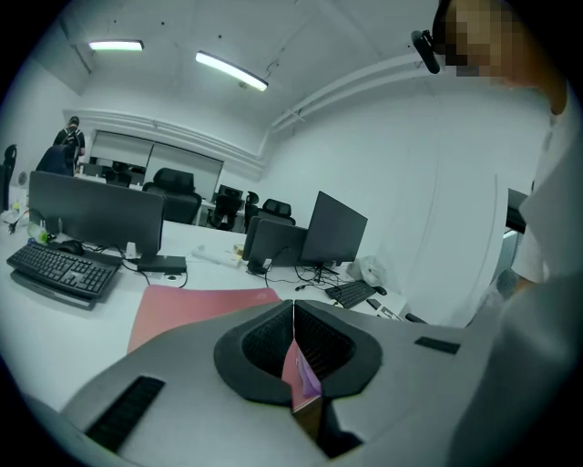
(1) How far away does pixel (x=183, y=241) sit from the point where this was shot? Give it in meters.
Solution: 0.666 meters
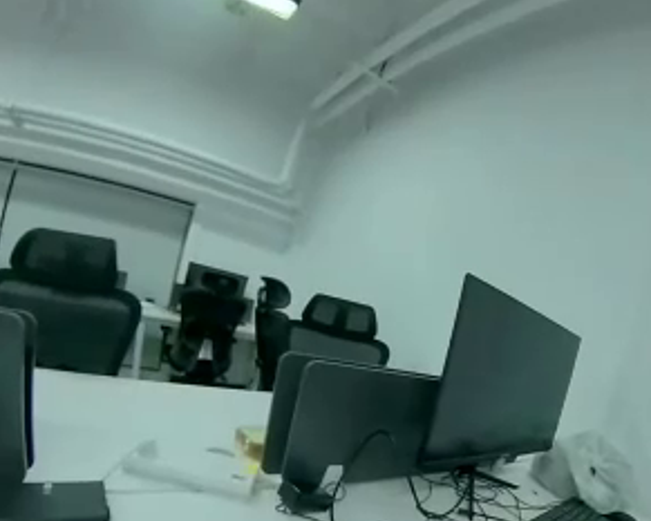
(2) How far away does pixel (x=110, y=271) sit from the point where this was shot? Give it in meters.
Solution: 1.034 meters
